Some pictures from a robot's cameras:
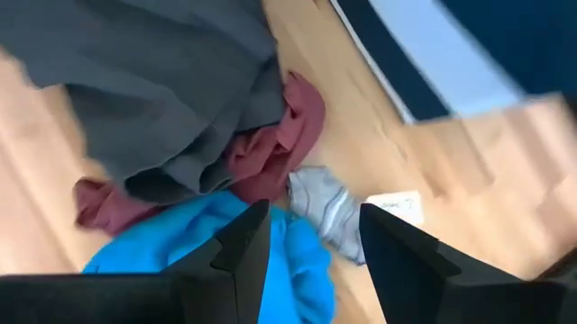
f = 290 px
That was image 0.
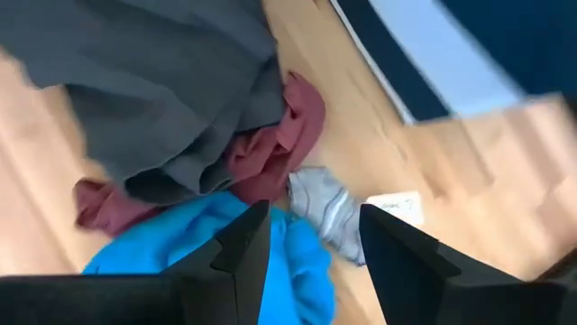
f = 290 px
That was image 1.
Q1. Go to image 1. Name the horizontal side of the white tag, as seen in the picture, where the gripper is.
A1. left

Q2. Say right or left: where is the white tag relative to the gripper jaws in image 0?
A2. right

